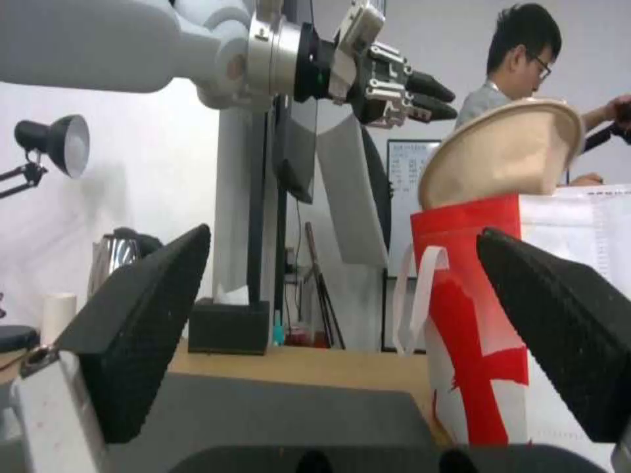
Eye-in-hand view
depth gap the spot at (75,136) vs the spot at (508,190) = 0.392 m
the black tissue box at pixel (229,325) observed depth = 0.830 m
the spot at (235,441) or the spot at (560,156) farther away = the spot at (235,441)
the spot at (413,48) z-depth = 3.045 m
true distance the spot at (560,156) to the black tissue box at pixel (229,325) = 0.734 m
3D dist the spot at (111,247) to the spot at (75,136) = 0.220 m
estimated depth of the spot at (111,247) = 0.814 m
